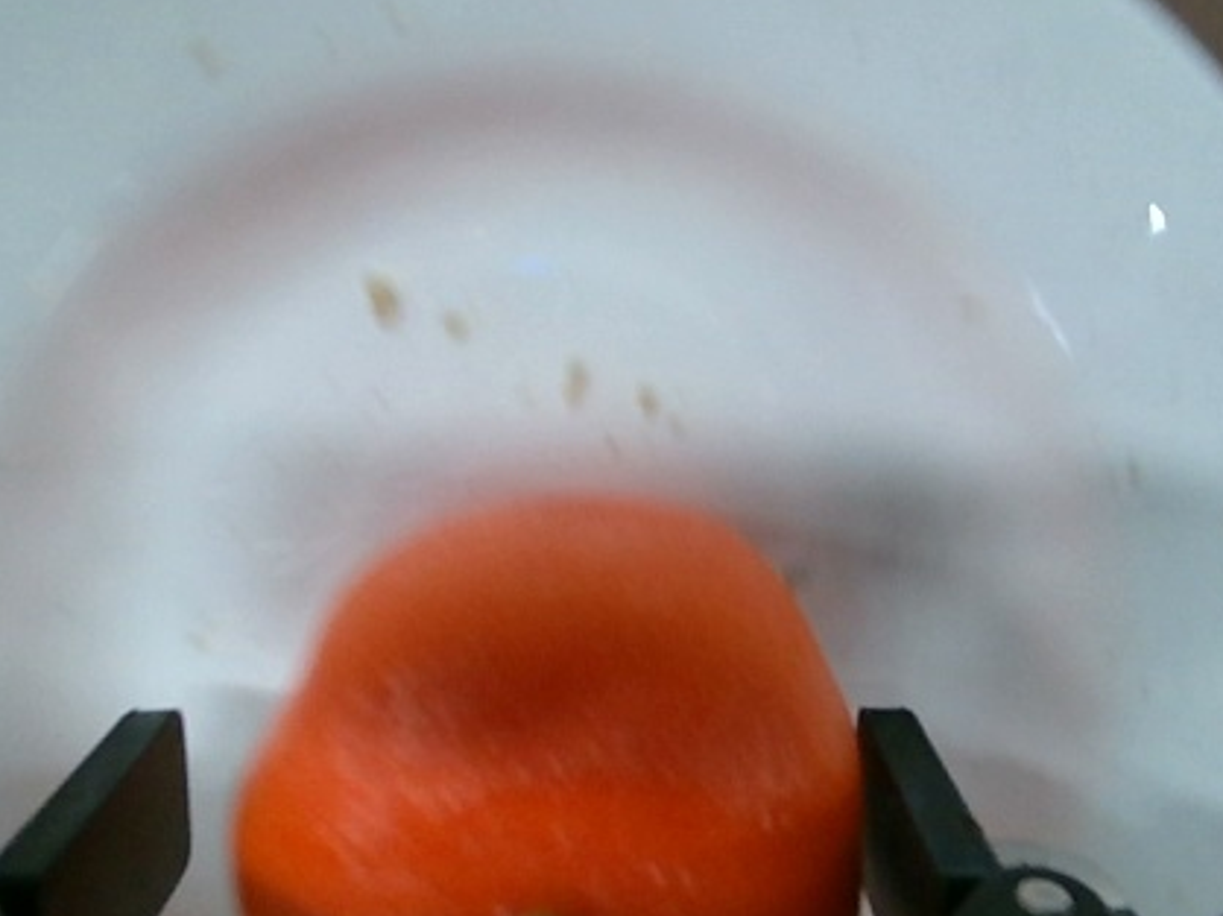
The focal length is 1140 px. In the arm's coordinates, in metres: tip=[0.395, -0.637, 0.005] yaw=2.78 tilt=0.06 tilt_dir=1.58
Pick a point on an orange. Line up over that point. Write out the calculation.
Orange: at (542, 718)
Spot straight below the gripper: (523, 733)
Error right in the picture ≈ 0.005 m
Error up in the picture ≈ 0.024 m
Picture right, in the arm's axes = (cos(yaw), sin(yaw)) = (cos(2.78), sin(2.78)) = (-0.935, 0.354)
Picture up, in the arm's axes = (-sin(yaw), cos(yaw)) = (-0.354, -0.935)
Move = error right × picture right + error up × picture up = 0.005 × (-0.935, 0.354) + 0.024 × (-0.354, -0.935) = (-0.013, -0.021) m
Goal = tip + move = (0.395, -0.637) + (-0.013, -0.021) = (0.382, -0.658) m
Distance to move = √((-0.013)² + (-0.021)²) = 0.025 m
Lined up to begin with (within 0.02 m)? 0.025 ≥ 0.02, so no
